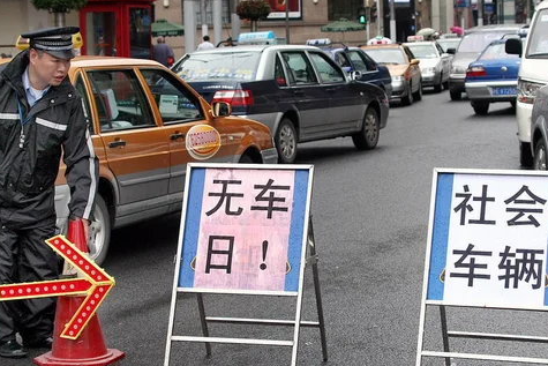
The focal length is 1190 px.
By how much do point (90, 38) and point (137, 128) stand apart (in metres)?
16.4

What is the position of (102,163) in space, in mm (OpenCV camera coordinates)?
(-1316, -150, 9104)

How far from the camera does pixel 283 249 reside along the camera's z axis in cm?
622

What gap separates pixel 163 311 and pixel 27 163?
173 centimetres

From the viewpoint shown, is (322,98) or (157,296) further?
(322,98)

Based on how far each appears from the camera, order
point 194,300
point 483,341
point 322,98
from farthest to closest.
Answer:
point 322,98, point 194,300, point 483,341

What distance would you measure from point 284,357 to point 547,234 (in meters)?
1.67

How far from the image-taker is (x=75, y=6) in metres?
22.9

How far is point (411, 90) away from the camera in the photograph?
98.5 feet

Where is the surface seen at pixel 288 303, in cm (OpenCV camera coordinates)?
(10, 81, 804)

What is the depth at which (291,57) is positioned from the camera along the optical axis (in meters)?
16.4

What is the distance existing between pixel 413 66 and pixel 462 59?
4.92 ft

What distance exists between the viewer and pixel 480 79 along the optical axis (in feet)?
79.0

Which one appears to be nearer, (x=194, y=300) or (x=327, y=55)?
(x=194, y=300)

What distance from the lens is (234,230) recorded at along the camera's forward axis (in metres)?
6.32

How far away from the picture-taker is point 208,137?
417 inches

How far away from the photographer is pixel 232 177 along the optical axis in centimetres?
640

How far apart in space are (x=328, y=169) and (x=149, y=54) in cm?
1134

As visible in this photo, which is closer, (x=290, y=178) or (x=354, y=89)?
(x=290, y=178)

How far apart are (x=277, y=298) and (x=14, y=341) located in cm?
212

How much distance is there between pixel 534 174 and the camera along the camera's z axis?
233 inches

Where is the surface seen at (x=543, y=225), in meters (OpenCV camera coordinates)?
(1.34, 0.21, 5.88)

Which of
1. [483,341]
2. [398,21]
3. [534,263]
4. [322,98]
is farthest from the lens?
[398,21]
